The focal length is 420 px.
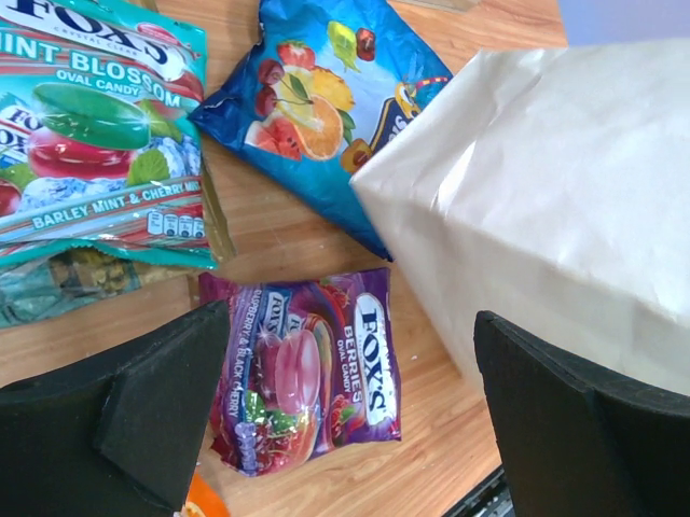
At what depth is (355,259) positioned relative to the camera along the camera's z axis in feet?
1.145

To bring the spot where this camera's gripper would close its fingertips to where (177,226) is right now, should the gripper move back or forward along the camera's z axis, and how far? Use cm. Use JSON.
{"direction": "forward", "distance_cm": 8.4}

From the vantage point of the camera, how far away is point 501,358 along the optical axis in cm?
12.0

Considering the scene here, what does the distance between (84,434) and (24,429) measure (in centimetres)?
1.4

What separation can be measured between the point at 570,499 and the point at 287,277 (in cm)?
24.8

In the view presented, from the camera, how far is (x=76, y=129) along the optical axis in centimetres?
20.5

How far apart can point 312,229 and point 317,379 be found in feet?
0.384

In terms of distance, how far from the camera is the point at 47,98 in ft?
0.657

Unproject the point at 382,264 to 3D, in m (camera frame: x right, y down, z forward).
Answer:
(0.026, 0.002, 0.365)

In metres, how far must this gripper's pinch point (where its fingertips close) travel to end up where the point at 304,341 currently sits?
0.127

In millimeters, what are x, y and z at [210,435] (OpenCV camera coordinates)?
(-88, 109, 262)

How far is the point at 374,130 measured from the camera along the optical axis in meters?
0.313

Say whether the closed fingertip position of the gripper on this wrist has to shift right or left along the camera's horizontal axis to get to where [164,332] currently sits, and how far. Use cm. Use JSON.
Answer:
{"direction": "left", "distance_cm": 4.8}

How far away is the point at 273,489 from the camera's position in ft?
0.918

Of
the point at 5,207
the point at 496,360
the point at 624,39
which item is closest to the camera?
the point at 496,360

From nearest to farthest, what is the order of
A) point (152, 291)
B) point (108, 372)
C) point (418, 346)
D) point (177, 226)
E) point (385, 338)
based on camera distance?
point (108, 372) < point (177, 226) < point (152, 291) < point (385, 338) < point (418, 346)

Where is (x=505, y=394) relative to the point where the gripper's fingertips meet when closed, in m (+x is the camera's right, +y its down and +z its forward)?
(0.044, 0.019, -0.032)

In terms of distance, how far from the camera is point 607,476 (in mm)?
70

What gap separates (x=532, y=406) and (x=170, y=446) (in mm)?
89

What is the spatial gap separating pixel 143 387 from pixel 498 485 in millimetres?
416

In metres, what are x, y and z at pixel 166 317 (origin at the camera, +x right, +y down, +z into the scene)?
(-0.114, 0.034, 0.258)

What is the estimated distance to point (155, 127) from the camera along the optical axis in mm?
230

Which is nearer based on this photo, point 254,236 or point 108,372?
point 108,372

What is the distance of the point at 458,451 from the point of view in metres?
0.384

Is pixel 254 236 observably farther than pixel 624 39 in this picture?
No

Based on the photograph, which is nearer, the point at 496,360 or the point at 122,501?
the point at 122,501

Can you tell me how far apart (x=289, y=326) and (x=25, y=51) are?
0.640 ft
